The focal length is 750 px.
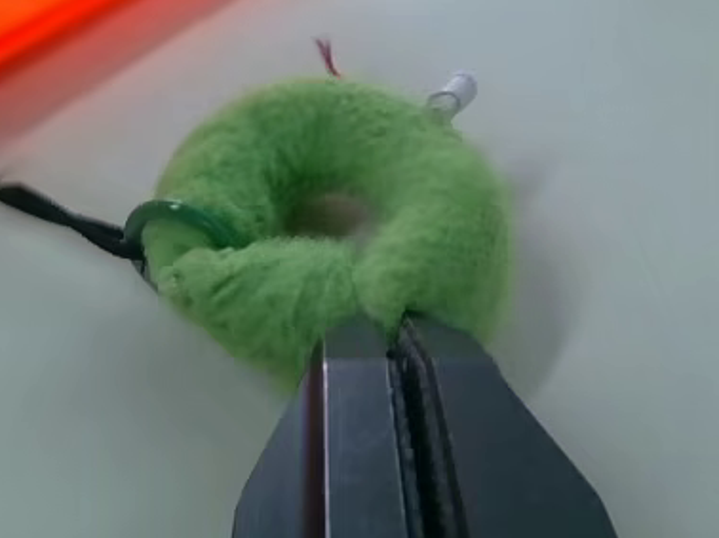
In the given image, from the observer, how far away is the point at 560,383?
122mm

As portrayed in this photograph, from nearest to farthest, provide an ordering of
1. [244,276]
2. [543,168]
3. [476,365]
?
[476,365], [244,276], [543,168]

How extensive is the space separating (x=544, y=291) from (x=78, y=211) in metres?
0.09

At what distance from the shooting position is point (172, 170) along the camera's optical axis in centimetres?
12.1

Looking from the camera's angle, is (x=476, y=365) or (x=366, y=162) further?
(x=366, y=162)

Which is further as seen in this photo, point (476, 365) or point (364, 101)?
point (364, 101)

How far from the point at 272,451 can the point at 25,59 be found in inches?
5.88

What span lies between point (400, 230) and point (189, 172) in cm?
3.6

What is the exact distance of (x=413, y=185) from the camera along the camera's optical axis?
113mm

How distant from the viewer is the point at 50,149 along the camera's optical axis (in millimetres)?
159

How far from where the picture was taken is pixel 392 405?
7.2 centimetres

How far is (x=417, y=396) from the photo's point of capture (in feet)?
0.25

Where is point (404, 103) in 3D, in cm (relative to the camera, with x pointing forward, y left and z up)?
(12.4, -0.7, 2.7)

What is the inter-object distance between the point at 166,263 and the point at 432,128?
1.84 inches

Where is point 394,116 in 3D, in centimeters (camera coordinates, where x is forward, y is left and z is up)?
(12.2, -0.5, 2.4)

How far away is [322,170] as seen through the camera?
12.7 centimetres

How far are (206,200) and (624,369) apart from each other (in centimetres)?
7.2

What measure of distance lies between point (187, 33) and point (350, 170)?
8.6 centimetres

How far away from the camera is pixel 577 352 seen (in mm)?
125

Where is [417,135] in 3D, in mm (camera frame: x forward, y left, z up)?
(119, -9, 21)

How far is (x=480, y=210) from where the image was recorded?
110 mm

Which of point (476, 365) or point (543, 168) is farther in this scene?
point (543, 168)

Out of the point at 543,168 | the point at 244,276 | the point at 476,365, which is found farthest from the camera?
the point at 543,168
